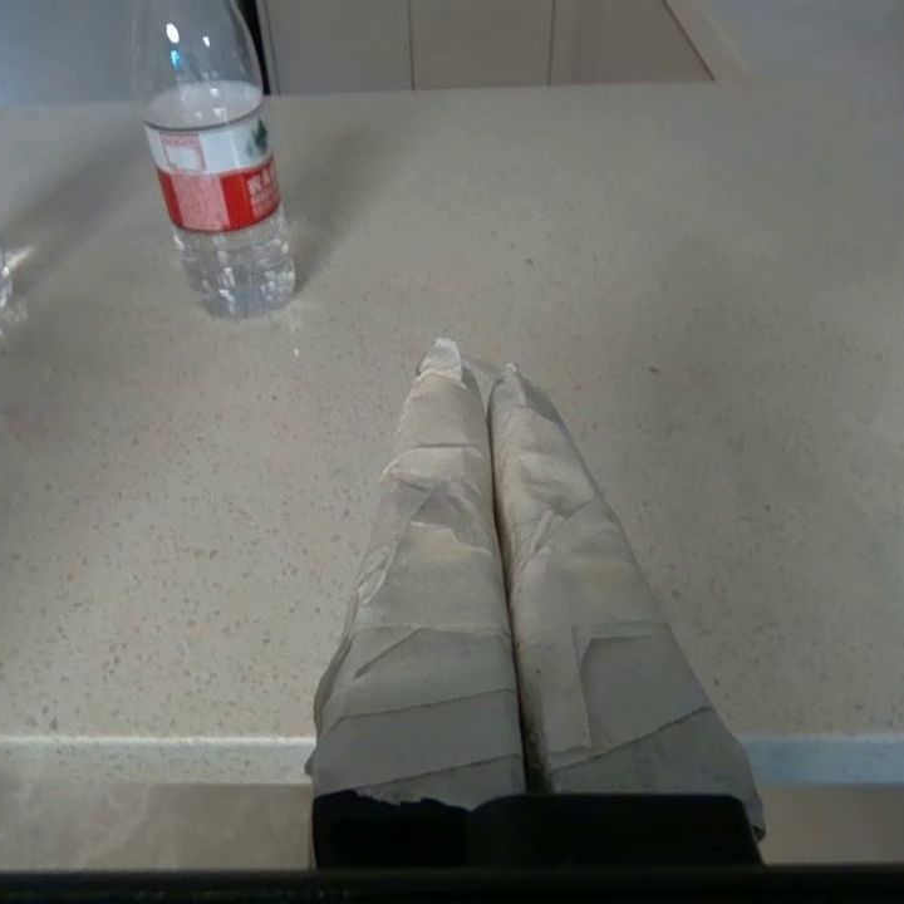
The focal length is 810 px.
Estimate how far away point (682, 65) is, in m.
0.940
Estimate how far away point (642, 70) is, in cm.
115.3
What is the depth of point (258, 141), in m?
0.418
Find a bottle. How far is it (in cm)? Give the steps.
Position in the image: (195, 67)
Opposite edges: (156, 168), (269, 142)
Size in pixels = √((269 − 156)² + (168 − 142)²) = 116 px
True size ≈ 5.9 cm
Depth = focal length × true size ÷ size in pixels = 810 × 5.9 ÷ 116 = 41.2 cm
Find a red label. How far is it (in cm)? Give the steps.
Position in the image: (217, 202)
Opposite edges: (165, 203), (278, 191)
Size in pixels = √((278 − 165)² + (203 − 191)²) = 114 px
True size ≈ 5.9 cm
Depth = focal length × true size ÷ size in pixels = 810 × 5.9 ÷ 114 = 41.9 cm
